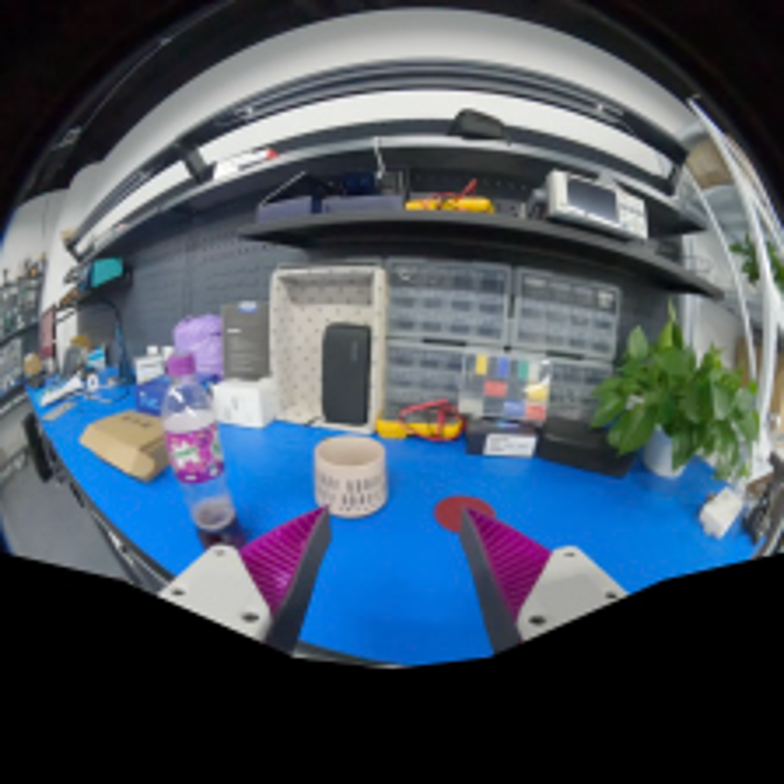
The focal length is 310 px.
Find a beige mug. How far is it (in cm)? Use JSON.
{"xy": [348, 470], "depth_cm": 35.8}
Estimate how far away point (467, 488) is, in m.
0.47
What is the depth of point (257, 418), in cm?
64.1
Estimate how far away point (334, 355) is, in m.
0.62
